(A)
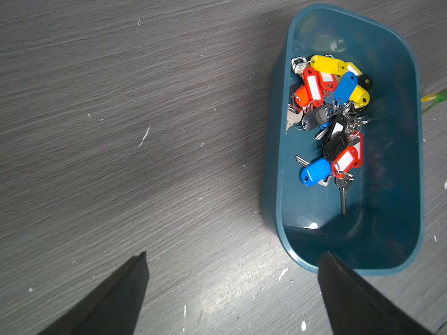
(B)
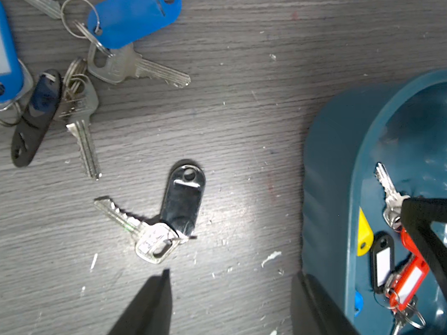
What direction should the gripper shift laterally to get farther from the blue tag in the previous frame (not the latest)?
Left
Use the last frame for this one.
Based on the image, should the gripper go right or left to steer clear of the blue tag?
Right
